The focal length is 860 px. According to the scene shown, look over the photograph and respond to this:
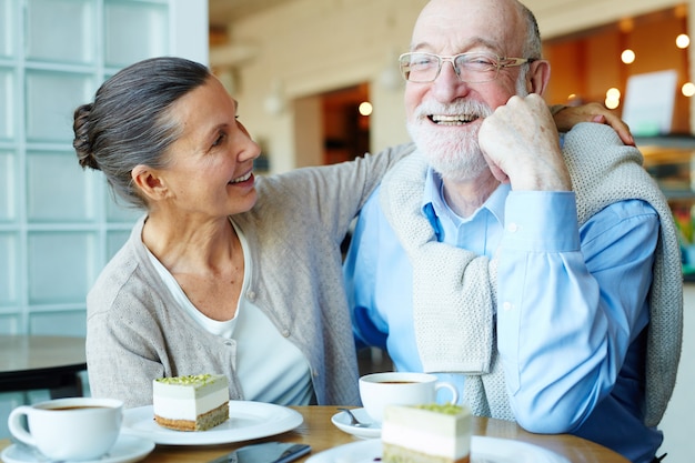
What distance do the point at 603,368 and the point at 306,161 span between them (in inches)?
363

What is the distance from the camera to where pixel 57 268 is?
8.79 ft

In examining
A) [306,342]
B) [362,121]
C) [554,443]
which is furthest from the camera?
[362,121]

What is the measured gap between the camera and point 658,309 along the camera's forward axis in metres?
1.53

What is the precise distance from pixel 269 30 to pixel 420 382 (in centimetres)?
989

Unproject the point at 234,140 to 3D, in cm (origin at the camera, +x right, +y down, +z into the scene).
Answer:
(-22, -18, 168)

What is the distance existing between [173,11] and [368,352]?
3.41m

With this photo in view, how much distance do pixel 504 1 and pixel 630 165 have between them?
434 millimetres

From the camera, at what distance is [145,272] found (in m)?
1.60

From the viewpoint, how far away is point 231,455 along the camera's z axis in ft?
3.52

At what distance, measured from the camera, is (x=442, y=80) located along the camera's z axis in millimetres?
1667

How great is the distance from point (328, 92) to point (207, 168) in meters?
8.43

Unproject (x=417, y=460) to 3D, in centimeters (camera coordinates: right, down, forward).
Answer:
(8, 25, 95)

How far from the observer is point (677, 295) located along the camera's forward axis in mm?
1530

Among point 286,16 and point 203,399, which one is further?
point 286,16

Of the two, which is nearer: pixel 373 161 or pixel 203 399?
pixel 203 399

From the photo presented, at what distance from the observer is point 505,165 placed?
4.64 ft

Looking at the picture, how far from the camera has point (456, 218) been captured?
173 cm

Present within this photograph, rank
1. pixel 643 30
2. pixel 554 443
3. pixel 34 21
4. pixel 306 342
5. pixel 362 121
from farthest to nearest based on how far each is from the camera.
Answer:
pixel 362 121, pixel 643 30, pixel 34 21, pixel 306 342, pixel 554 443

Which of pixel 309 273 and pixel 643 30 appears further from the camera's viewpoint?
pixel 643 30

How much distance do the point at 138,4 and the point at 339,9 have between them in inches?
269

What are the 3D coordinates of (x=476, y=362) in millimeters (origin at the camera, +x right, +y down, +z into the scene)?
(222, 225, 1481)

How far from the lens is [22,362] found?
2070 mm
